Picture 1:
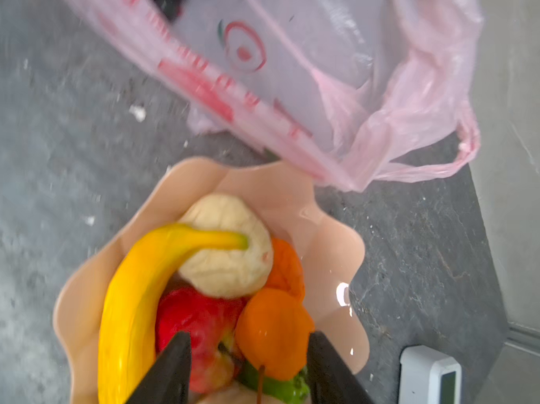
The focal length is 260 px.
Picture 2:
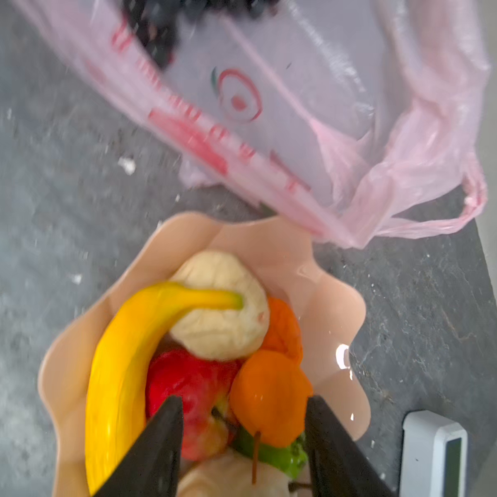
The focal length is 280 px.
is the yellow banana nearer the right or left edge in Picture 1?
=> Left
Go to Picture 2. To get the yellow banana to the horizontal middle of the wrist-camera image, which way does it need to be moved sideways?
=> Right
